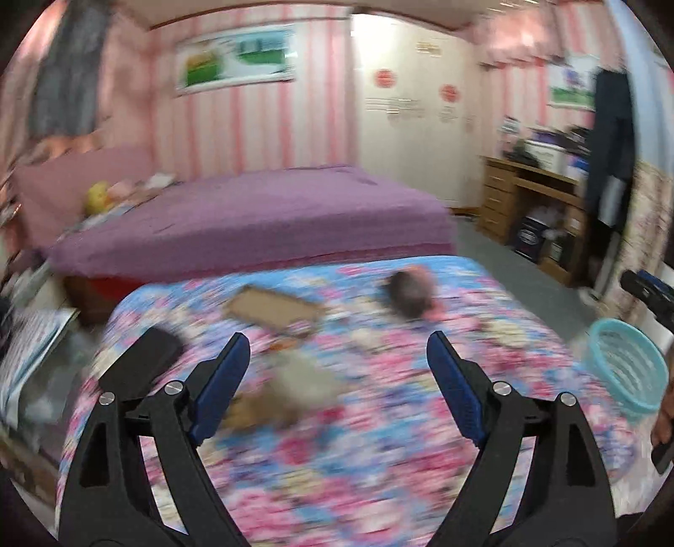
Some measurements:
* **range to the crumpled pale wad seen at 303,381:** 22 cm
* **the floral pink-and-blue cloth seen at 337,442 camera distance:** 21 cm
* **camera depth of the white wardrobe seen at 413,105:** 210 cm
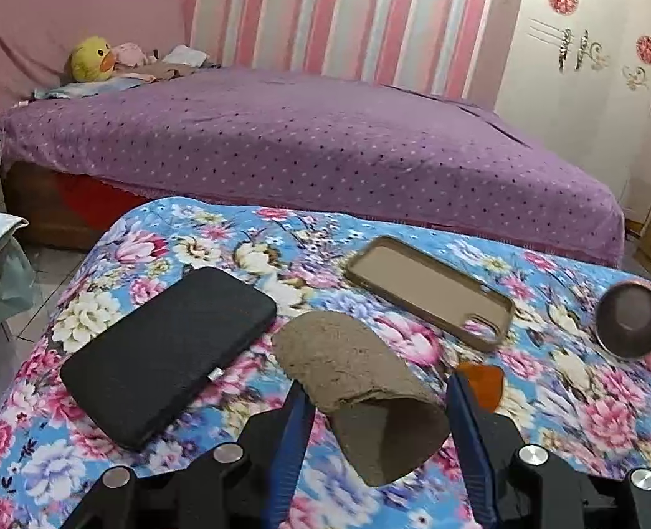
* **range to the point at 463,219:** 94 cm
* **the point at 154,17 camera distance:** 196 cm
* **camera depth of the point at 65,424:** 18 cm
